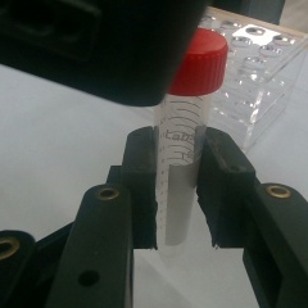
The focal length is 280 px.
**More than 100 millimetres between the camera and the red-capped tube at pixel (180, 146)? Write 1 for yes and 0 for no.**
0

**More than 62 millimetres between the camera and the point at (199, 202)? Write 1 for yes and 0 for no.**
1

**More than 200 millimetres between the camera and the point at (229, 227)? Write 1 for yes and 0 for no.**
0

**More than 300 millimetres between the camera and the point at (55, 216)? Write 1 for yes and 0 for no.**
0

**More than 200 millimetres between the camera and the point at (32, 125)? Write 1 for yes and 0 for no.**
1

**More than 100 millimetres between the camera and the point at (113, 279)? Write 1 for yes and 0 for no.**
0

